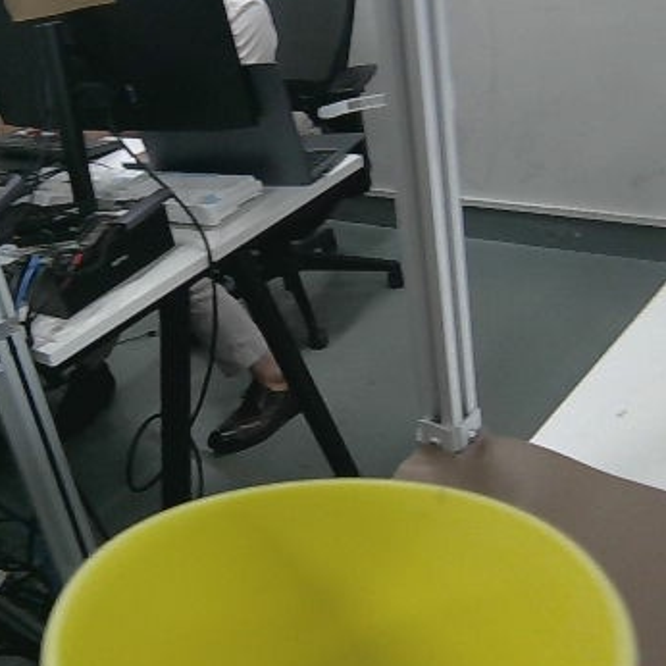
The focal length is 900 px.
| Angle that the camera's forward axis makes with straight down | 60 deg |
